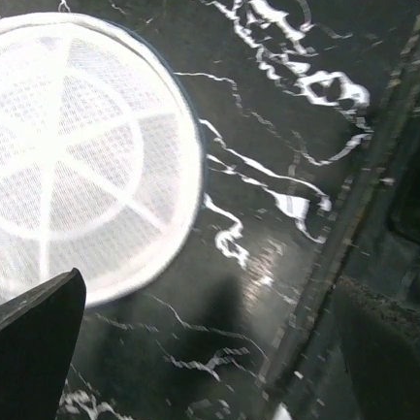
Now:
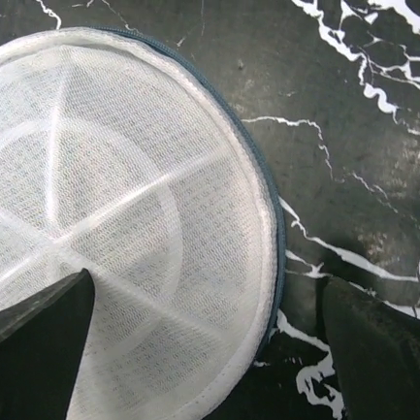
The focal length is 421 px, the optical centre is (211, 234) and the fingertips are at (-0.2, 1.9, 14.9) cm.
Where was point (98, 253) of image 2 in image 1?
[84, 155]
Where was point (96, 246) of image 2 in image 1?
[82, 151]
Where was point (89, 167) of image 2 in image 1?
[85, 101]
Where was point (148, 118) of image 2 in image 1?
[126, 78]
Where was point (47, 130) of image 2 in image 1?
[54, 74]
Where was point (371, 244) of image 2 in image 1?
[263, 155]
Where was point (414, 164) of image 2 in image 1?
[287, 110]
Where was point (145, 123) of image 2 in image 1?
[124, 81]
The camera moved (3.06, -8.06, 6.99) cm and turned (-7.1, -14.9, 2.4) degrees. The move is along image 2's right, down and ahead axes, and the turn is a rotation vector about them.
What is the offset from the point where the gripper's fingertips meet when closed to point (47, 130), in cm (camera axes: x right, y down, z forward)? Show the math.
Match in image 1: (54, 74)
Lens distortion: small
With the camera's turn undone = (54, 74) rotated by (7.1, 14.9, -2.4) degrees = (158, 28)
Shift in x = 158 - 47 = 111 px
Pixels from centre = 158 - 211 = -53 px
Depth = (focal length · move right - pixels from centre · move ahead) / shift = (421 · 3.06 - (-53) · 6.99) / 111 = (1288.26 - (-370.47)) / 111 = 1658.73 / 111 = 14.9 cm
Right of the camera = (x - centre x) · depth / focal length = (47 - 211) · 14.9 / 421 = -5.8 cm
Down from the camera = (y - centre y) · depth / focal length = (130 - 234) · 14.9 / 421 = -3.7 cm
Offset = (right, down, depth) - fingertips = (-5.8, -3.7, 14.9) - (-0.2, 1.9, 14.9) = (-5.6, -5.6, 0.0) cm
If I closed now, would that point be between the fingertips? no
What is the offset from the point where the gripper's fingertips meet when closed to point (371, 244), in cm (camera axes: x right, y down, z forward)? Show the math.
Match in image 1: (263, 155)
Lens distortion: small
With the camera's turn undone = (263, 155) rotated by (7.1, 14.9, -2.4) degrees = (380, 87)
Shift in y = 87 - 244 = -157 px
Pixels from centre = 87 - 234 = -147 px
Depth = (focal length · move down - pixels from centre · move ahead) / shift = (421 · (-8.06) - (-147) · 6.99) / (-157) = (-3393.26 - (-1027.53)) / (-157) = -2365.73 / (-157) = 15.1 cm
Right of the camera = (x - centre x) · depth / focal length = (371 - 211) · 15.1 / 421 = 5.7 cm
Down from the camera = (y - centre y) · depth / focal length = (244 - 234) · 15.1 / 421 = 0.4 cm
Offset = (right, down, depth) - fingertips = (5.7, 0.4, 15.1) - (-0.2, 1.9, 14.9) = (5.9, -1.5, 0.2) cm
If I closed now, would that point be between the fingertips? no
